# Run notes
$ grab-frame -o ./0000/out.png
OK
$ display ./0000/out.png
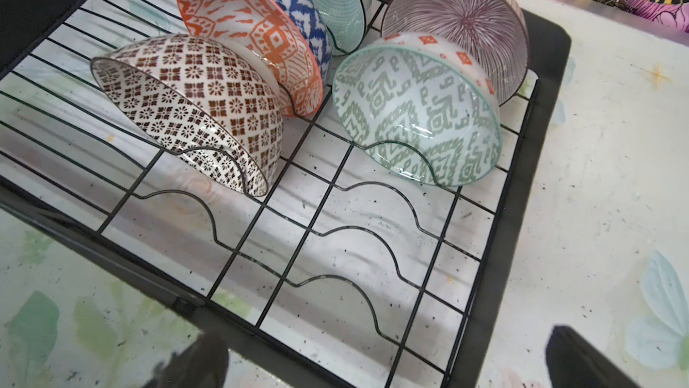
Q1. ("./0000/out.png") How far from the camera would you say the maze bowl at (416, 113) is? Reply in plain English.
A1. Somewhere near 26.7 cm.

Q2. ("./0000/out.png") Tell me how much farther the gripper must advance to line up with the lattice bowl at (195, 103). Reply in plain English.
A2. 9.2 cm in the pointing direction.

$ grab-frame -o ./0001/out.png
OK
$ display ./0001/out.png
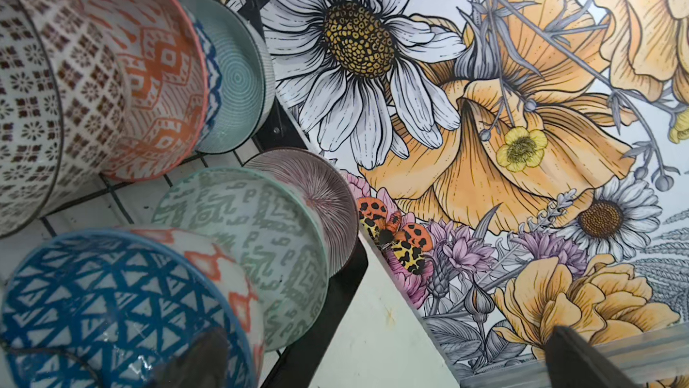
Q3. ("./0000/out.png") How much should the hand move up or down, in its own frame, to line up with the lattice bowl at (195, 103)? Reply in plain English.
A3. Just 3.9 cm up.

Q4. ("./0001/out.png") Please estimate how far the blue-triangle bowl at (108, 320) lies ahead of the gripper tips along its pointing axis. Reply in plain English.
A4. Around 6.3 cm forward.

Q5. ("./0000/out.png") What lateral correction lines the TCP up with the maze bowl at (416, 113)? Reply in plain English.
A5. It comes to 2.6 cm right.

